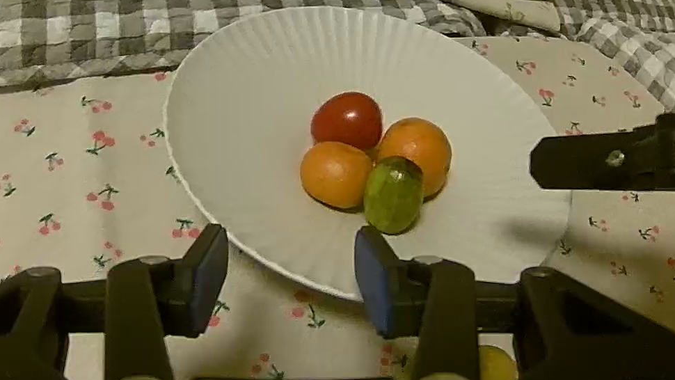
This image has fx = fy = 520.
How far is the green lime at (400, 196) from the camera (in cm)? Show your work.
Real size ~ 2.8 cm
Endpoints: (364, 190), (424, 201)
Size in the image = sqrt((424 - 364)**2 + (201 - 190)**2) = 61 px
Depth = focal length * real size / size in the image = 520 * 2.8 / 61 = 23.9 cm
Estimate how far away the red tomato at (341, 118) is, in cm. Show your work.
Real size ~ 3.6 cm
Endpoints: (314, 114), (382, 124)
Size in the image = sqrt((382 - 314)**2 + (124 - 114)**2) = 69 px
Depth = focal length * real size / size in the image = 520 * 3.6 / 69 = 27.1 cm
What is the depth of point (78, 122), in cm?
26.9
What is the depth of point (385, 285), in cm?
10.5
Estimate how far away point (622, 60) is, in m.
0.379
